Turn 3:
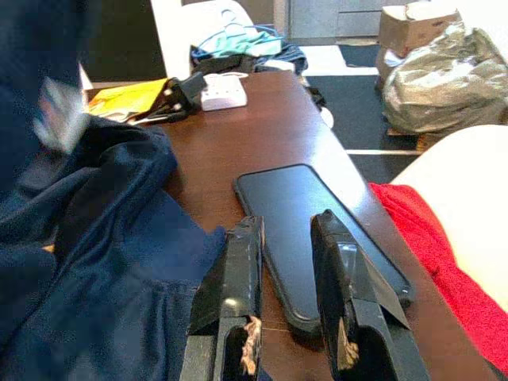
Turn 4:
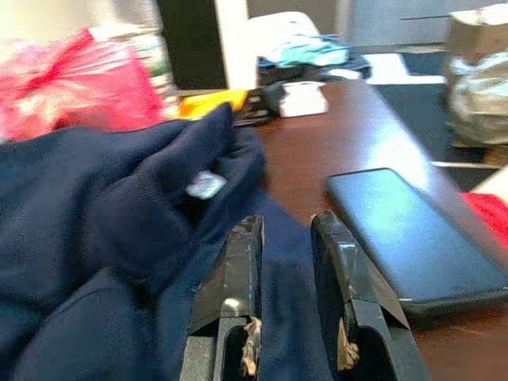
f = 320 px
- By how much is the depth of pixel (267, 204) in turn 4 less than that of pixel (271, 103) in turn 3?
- 16.5 cm
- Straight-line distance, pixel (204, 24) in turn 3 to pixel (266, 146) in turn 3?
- about 90.2 cm
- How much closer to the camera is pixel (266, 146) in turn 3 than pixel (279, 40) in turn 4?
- 75.7 cm
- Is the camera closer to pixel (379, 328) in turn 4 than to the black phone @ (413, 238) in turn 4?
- yes
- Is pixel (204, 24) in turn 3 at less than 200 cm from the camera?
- yes
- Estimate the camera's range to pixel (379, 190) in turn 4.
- about 26.7 cm
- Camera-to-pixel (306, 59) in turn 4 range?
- about 107.5 cm
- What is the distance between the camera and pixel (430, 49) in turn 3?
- about 142.0 cm
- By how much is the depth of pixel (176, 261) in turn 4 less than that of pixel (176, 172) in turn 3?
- 12.9 cm
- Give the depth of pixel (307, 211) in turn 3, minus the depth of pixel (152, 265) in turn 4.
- 6.7 cm
